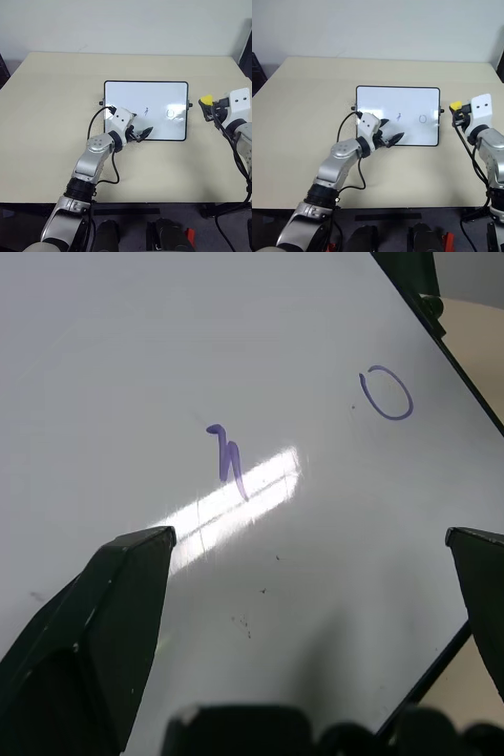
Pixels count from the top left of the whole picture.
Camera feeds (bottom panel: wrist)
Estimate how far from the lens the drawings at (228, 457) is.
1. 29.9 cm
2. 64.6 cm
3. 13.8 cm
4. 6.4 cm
3
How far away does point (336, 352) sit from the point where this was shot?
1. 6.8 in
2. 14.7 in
1
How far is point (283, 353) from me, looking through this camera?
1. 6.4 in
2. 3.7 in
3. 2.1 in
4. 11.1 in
1
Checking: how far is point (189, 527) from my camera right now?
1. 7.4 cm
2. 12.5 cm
2
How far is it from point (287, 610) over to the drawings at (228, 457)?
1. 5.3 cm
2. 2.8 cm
1
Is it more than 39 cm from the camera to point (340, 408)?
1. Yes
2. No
2
